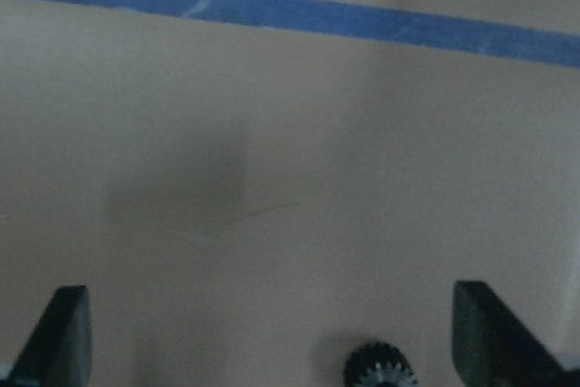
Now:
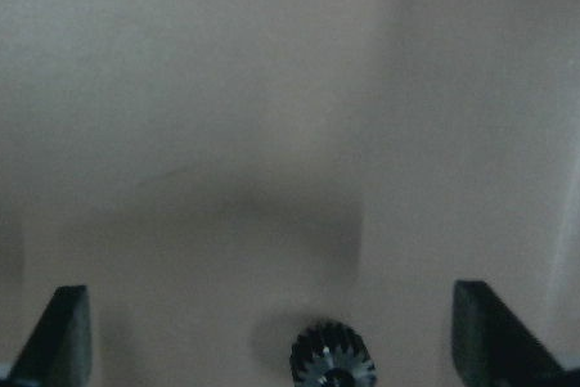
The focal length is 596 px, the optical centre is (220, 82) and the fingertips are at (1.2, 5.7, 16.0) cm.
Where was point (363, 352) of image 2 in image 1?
[408, 369]
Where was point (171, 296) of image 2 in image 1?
[246, 317]
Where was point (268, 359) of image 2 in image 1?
[325, 372]
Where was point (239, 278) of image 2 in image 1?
[304, 303]
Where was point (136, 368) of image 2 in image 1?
[213, 377]
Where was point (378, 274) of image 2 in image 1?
[421, 303]
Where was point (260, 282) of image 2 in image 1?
[321, 307]
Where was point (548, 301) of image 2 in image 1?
[562, 328]
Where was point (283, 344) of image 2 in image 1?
[338, 360]
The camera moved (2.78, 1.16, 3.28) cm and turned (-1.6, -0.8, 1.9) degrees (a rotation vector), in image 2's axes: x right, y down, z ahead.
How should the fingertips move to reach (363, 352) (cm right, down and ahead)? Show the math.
Same point in image 1: (408, 369)
Lens distortion: small
With the camera's turn undone = (408, 369) rotated by (1.6, 0.8, -1.9) degrees = (424, 344)
Shift in x = 424 - 363 = 61 px
Pixels from centre = 424 - 220 = 204 px
Depth = (focal length * move right - pixels from centre * move ahead) / shift = (596 * 2.78 - 204 * 3.28) / 61 = (1656.88 - 669.12) / 61 = 987.76 / 61 = 16.2 cm
Right of the camera = (x - centre x) * depth / focal length = (363 - 220) * 16.2 / 596 = 3.9 cm
Down from the camera = (y - centre y) * depth / focal length = (352 - 82) * 16.2 / 596 = 7.3 cm
From the fingertips = (right, down, depth) - fingertips = (3.9, 7.3, 16.2) - (1.2, 5.7, 16.0) = (2.7, 1.6, 0.2) cm
Would the fingertips close on that exact spot? maybe
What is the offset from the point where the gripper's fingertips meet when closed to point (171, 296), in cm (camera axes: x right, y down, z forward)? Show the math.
Same point in image 1: (246, 317)
Lens distortion: small
With the camera's turn undone = (246, 317) rotated by (1.6, 0.8, -1.9) degrees = (261, 297)
Shift in x = 261 - 171 = 90 px
Pixels from centre = 261 - 220 = 41 px
Depth = (focal length * move right - pixels from centre * move ahead) / shift = (596 * 2.78 - 41 * 3.28) / 90 = (1656.88 - 134.48) / 90 = 1522.4 / 90 = 16.9 cm
Right of the camera = (x - centre x) * depth / focal length = (171 - 220) * 16.9 / 596 = -1.4 cm
Down from the camera = (y - centre y) * depth / focal length = (296 - 82) * 16.9 / 596 = 6.1 cm
From the fingertips = (right, down, depth) - fingertips = (-1.4, 6.1, 16.9) - (1.2, 5.7, 16.0) = (-2.6, 0.4, 0.9) cm
Would the fingertips close on that exact spot? maybe
